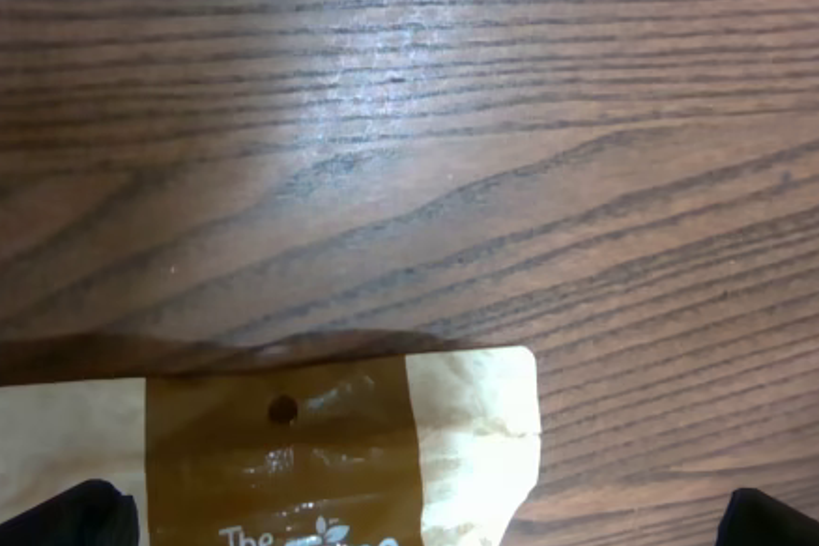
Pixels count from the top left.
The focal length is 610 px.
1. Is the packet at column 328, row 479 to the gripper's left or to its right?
left
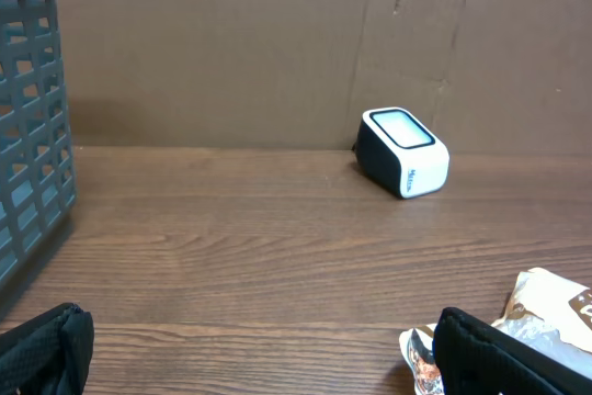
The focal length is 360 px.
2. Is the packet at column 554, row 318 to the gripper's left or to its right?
right
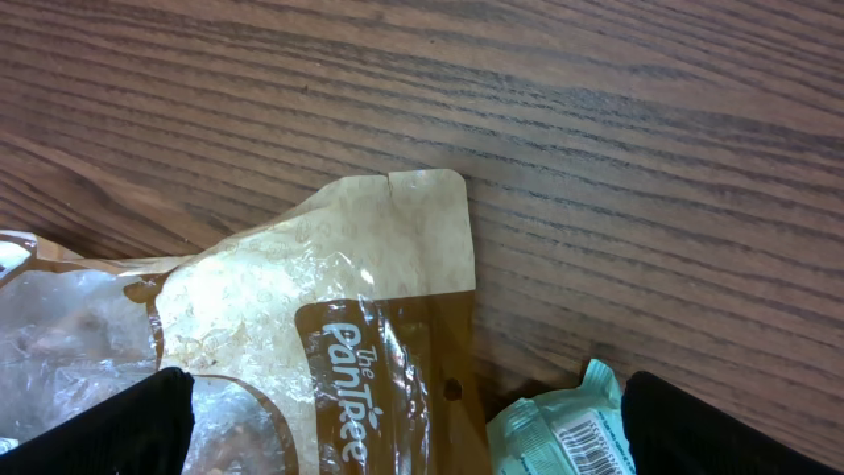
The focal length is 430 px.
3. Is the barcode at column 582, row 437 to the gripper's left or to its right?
right
